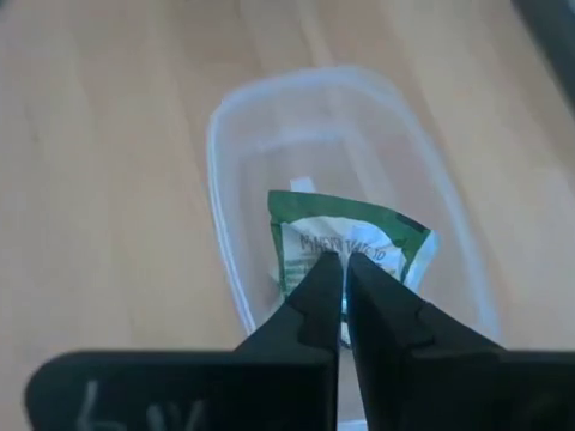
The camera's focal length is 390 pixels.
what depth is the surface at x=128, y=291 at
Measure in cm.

The surface at x=128, y=291 lies at roughly 18.0 centimeters from the camera.

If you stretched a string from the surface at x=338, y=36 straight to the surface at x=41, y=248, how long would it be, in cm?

Straight-line distance, the surface at x=338, y=36 to the surface at x=41, y=248: 20.1 centimeters.

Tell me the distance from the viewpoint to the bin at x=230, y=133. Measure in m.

From the viewpoint of this photo, the bin at x=230, y=133 is 0.209 meters away.

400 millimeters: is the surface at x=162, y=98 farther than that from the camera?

no

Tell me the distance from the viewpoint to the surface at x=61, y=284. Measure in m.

The distance between the lens and the surface at x=61, y=284 is 0.177 meters.

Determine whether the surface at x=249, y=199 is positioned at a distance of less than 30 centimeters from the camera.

yes

